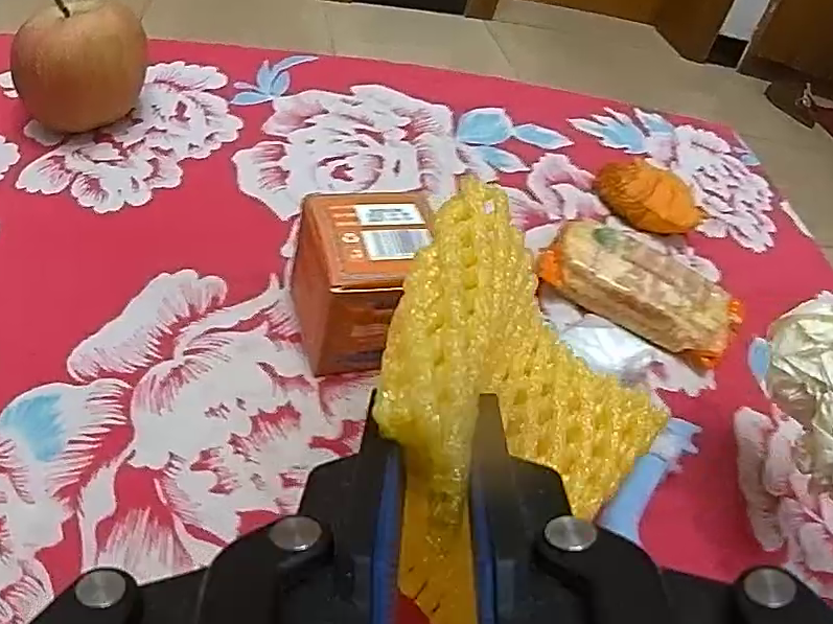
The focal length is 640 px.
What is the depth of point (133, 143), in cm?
28.6
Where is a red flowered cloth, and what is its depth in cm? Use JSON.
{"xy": [41, 367], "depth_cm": 19.0}
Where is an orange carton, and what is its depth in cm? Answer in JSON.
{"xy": [354, 249], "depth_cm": 20.1}
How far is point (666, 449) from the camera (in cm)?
23.1
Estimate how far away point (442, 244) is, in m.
0.134
